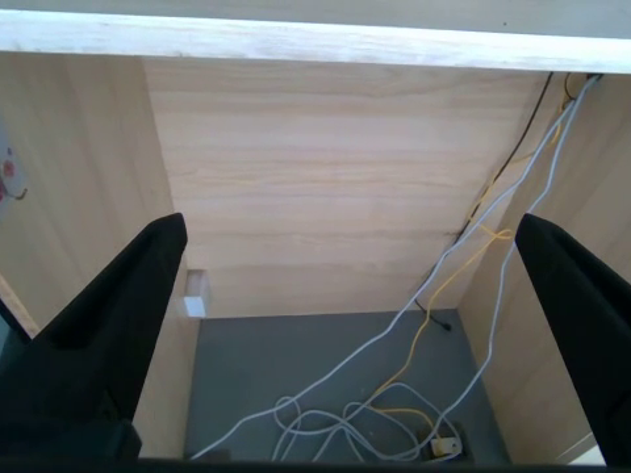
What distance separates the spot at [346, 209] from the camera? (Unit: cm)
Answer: 97.2 cm
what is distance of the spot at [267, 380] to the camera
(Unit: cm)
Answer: 110.8 cm
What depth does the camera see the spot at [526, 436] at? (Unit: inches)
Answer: 38.4 in
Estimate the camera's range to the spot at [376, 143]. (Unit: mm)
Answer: 862 mm
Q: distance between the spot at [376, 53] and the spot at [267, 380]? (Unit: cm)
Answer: 102.0 cm
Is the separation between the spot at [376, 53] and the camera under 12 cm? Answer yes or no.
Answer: No
